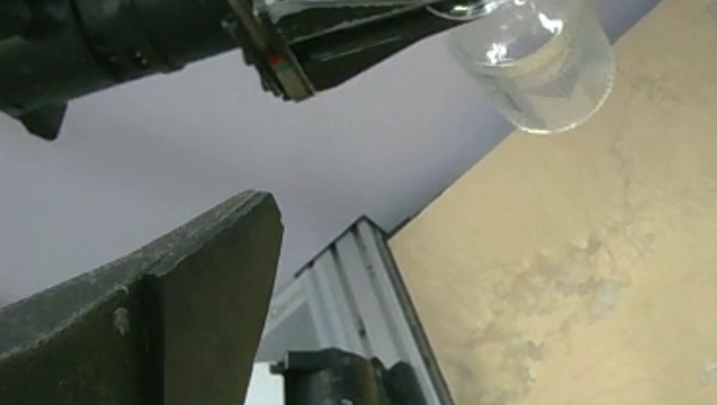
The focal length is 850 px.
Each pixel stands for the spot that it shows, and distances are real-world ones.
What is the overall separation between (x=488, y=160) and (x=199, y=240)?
718mm

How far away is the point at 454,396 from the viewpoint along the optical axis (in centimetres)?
70.1

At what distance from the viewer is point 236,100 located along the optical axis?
2.611 ft

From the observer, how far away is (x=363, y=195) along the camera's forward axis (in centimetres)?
88.5

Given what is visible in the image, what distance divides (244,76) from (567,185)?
30.3cm

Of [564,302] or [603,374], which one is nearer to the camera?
[603,374]

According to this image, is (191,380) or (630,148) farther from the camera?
(630,148)

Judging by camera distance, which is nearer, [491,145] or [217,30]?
[217,30]

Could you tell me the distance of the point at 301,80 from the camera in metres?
0.36

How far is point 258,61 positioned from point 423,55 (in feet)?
1.56

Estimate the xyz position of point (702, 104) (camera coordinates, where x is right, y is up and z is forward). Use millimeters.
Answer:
(288, 81, 673)

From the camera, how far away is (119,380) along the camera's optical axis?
0.336 feet

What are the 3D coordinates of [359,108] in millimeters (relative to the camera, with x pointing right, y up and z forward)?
(2, 91, 825)

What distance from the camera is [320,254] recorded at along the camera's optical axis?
916mm

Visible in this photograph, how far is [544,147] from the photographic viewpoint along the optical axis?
78.1 centimetres

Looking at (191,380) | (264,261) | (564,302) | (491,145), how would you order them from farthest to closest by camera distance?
(491,145)
(564,302)
(264,261)
(191,380)

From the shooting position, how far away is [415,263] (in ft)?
2.69

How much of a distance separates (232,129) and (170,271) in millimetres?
708

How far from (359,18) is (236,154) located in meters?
0.51

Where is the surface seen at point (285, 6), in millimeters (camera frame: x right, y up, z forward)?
(-27, 74, 328)

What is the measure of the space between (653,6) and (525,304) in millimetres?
351

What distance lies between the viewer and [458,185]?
83.7 cm

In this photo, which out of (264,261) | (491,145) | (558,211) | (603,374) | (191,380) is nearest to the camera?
(191,380)
